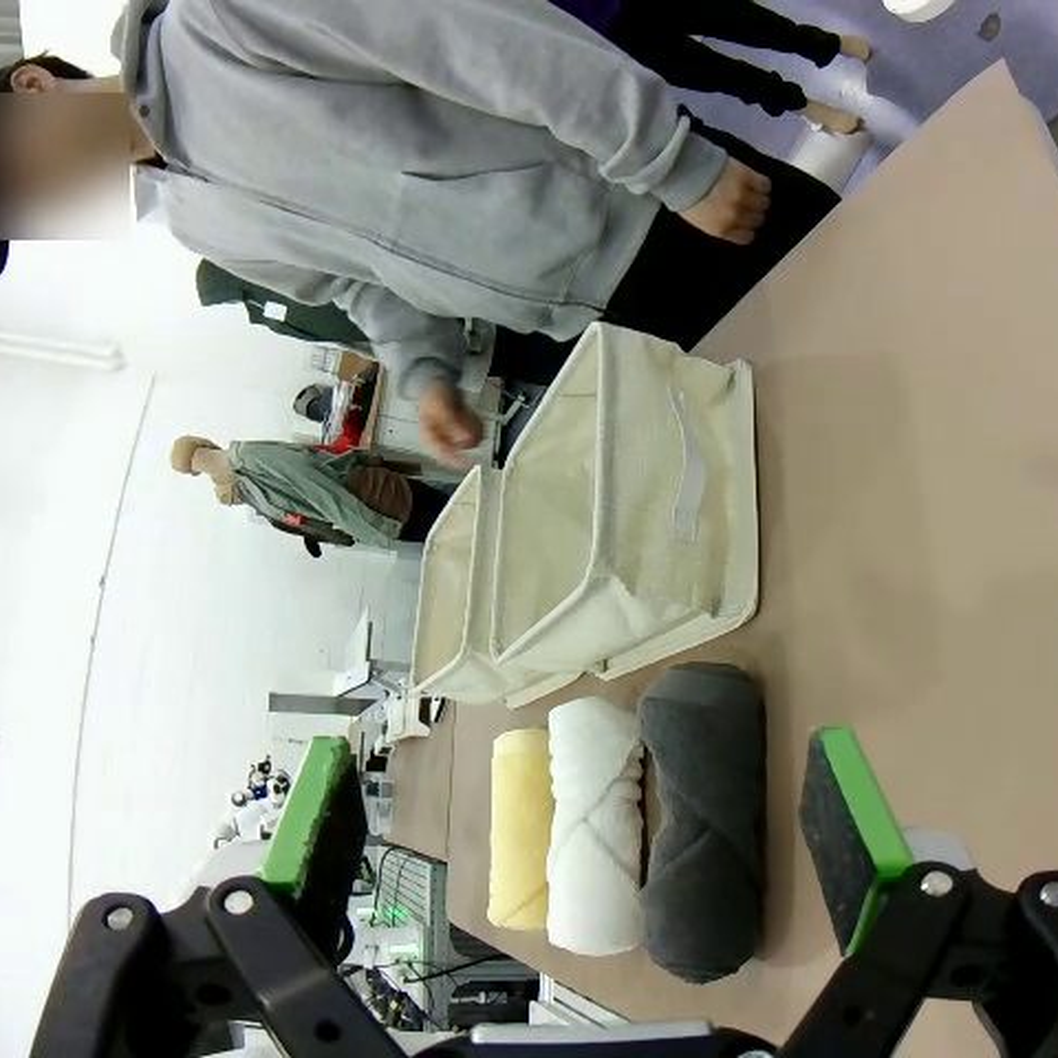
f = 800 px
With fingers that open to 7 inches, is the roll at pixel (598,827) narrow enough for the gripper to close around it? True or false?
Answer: true
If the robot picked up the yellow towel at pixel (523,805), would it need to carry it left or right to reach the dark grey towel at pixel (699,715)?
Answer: right
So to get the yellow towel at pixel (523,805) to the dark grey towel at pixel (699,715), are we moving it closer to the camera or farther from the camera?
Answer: closer
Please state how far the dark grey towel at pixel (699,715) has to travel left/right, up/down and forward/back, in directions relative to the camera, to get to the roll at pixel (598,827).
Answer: left: 2.6 inches; down: 4.6 inches; forward: 4.3 inches
